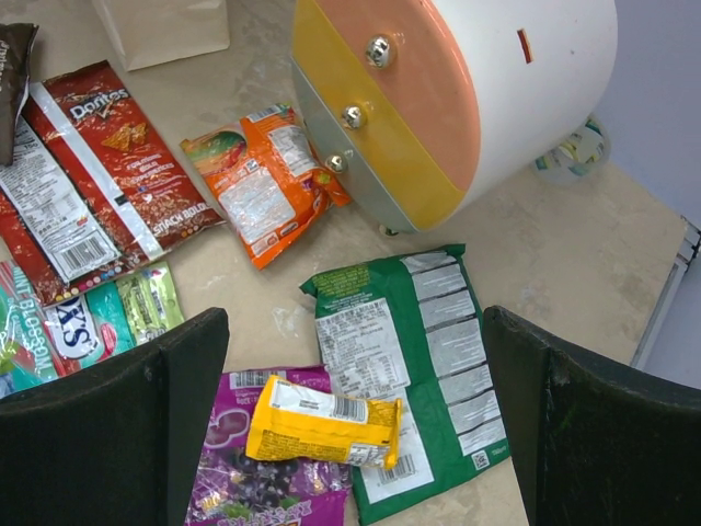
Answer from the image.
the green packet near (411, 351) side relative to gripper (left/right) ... Right.
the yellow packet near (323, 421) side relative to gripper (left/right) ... Left.
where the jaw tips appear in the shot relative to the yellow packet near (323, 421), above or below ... Above.
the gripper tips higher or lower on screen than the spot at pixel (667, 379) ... Higher.
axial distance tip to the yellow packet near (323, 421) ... 40 mm.
